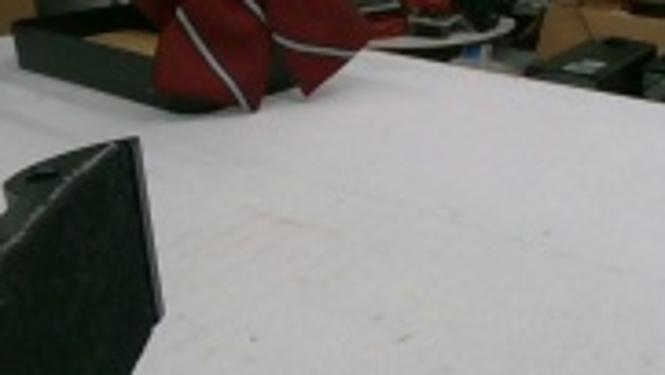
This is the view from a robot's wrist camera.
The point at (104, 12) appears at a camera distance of 61.5 cm.
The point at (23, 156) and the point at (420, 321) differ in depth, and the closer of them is the point at (420, 321).
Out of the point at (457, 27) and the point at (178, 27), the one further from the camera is the point at (457, 27).
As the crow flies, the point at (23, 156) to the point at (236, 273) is 17.4 cm.
